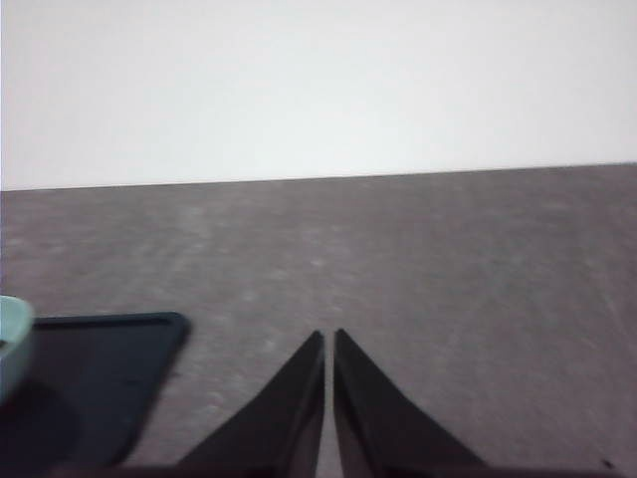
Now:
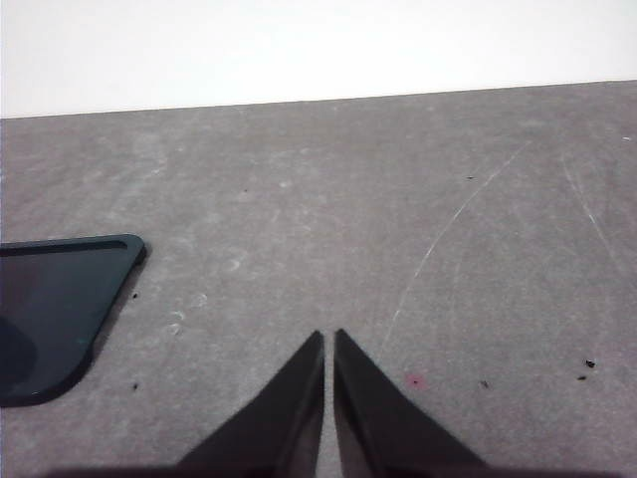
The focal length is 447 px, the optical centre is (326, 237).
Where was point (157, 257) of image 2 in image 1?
[198, 335]
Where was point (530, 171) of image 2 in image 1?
[553, 257]
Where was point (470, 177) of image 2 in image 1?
[494, 261]
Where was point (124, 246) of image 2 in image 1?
[167, 323]
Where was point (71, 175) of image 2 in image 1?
[122, 248]
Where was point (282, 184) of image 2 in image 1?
[314, 263]
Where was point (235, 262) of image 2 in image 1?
[269, 343]
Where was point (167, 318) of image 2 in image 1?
[206, 399]
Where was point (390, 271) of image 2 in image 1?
[416, 359]
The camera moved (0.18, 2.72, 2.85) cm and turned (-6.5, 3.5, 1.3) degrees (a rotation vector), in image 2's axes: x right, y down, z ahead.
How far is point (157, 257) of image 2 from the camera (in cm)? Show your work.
Same point in image 1: (198, 335)
Lens distortion: small
With the camera's turn undone = (198, 335) rotated by (6.5, -3.5, -1.3) degrees = (172, 287)
Parallax in y = 287 - 257 = 30 px
Pixels from centre = 287 - 237 = 50 px
Depth = (focal length * move down - pixels from centre * move ahead) / parallax = (447 * 2.72 - 50 * 2.85) / 30 = (1215.84 - 142.5) / 30 = 1073.34 / 30 = 35.8 cm
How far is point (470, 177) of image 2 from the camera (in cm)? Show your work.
Same point in image 1: (494, 261)
Lens distortion: small
With the camera's turn undone = (494, 261) rotated by (6.5, -3.5, -1.3) degrees = (464, 207)
Parallax in y = 207 - 177 = 30 px
Pixels from centre = 207 - 237 = -30 px
Depth = (focal length * move down - pixels from centre * move ahead) / parallax = (447 * 2.72 - (-30) * 2.85) / 30 = (1215.84 - (-85.5)) / 30 = 1301.34 / 30 = 43.4 cm
